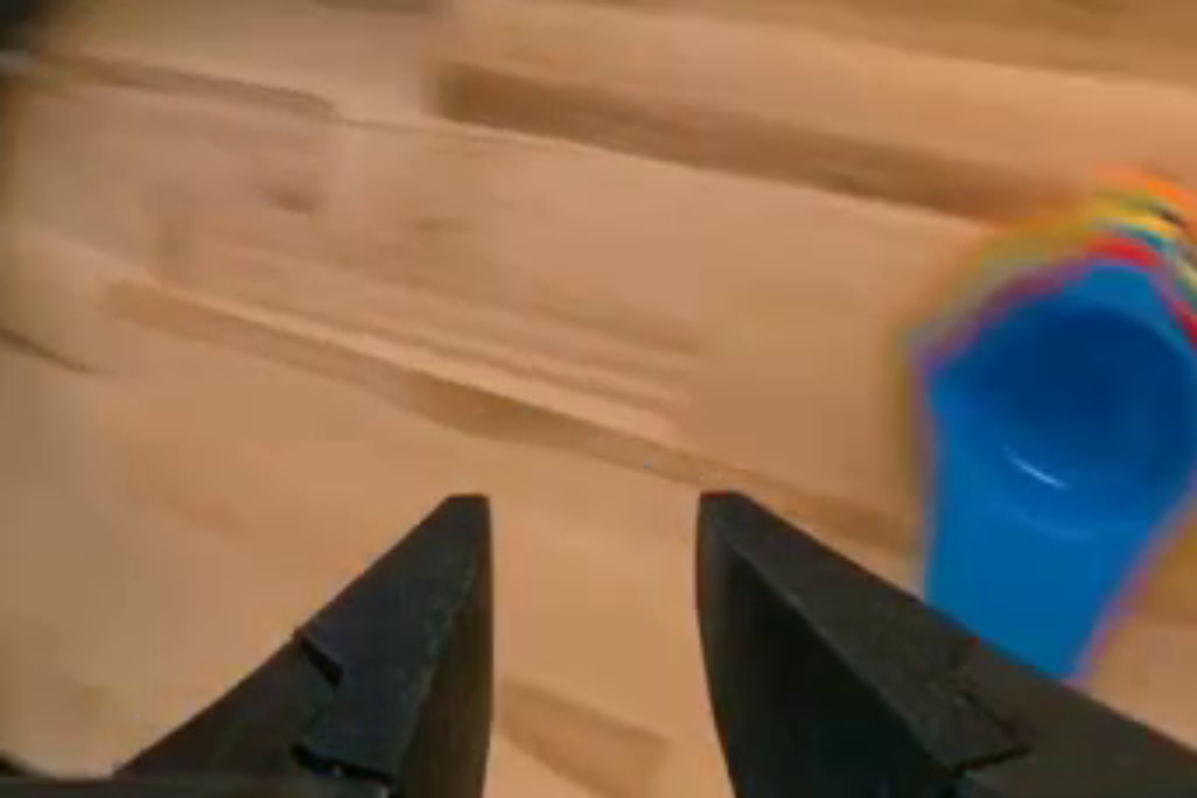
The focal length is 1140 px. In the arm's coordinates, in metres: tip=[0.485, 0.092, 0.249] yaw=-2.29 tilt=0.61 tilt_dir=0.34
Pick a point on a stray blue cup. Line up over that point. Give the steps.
Stray blue cup: at (1072, 393)
Spot straight below the gripper: (945, 380)
Error right in the picture ~ 0.027 m
Error up in the picture ~ -0.002 m
Picture right, in the arm's axes = (cos(yaw), sin(yaw)) = (cos(-2.29), sin(-2.29)) = (-0.659, -0.752)
Picture up, in the arm's axes = (-sin(yaw), cos(yaw)) = (0.752, -0.659)
Move = error right * picture right + error up * picture up = 0.027 * (-0.659, -0.752) + (-0.002) * (0.752, -0.659) = (-0.019, -0.019) m
Goal = tip + move = (0.485, 0.092) + (-0.019, -0.019) = (0.466, 0.073) m
Distance to move = sqrt((-0.019)**2 + (-0.019)**2) = 0.027 m
Lined up before the move (within 0.02 m)? 0.027 >= 0.02, so no
